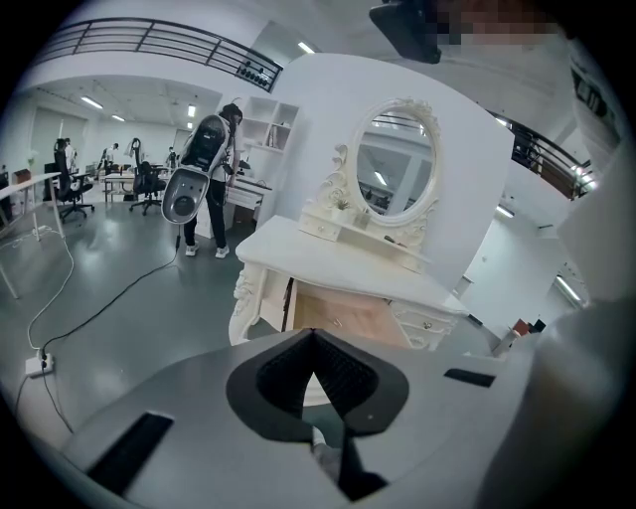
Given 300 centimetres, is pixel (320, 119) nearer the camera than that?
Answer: yep
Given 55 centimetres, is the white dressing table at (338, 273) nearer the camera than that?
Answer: yep
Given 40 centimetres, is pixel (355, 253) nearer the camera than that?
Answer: nope
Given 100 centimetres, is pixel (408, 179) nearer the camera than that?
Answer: yep
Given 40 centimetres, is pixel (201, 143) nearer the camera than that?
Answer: nope
